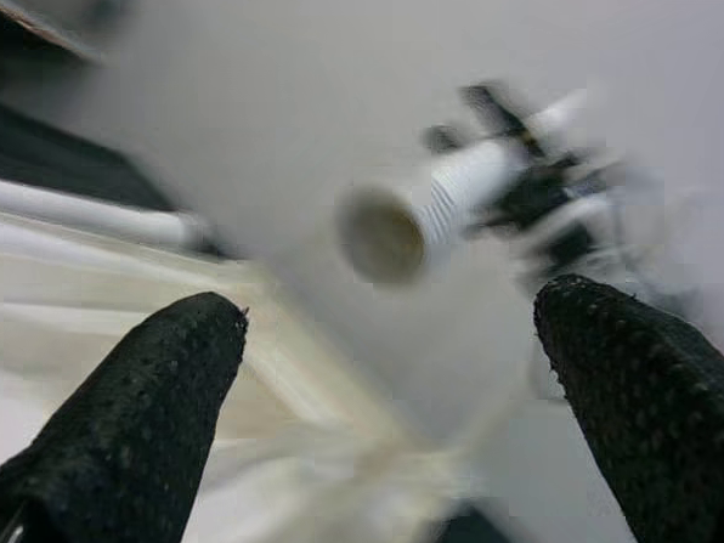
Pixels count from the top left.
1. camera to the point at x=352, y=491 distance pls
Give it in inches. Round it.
Close to 15 in.
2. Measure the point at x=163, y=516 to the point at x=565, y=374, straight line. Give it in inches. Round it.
It comes to 3 in.
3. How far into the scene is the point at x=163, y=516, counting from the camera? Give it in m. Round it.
Roughly 0.07 m from the viewpoint.
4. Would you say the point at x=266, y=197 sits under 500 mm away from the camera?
no
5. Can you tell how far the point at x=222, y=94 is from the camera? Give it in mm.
770 mm from the camera.
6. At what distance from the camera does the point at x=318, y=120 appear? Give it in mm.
About 754 mm from the camera.
